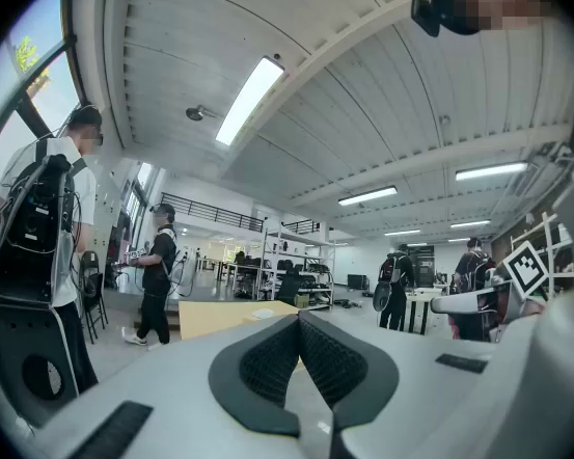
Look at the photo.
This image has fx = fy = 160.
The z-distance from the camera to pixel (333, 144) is seven feet.
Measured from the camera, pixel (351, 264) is twenty feet away.
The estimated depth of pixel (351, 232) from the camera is seventeen feet.
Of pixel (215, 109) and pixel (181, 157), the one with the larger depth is pixel (181, 157).
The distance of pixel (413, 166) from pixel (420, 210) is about eight feet.
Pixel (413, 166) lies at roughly six feet from the camera.
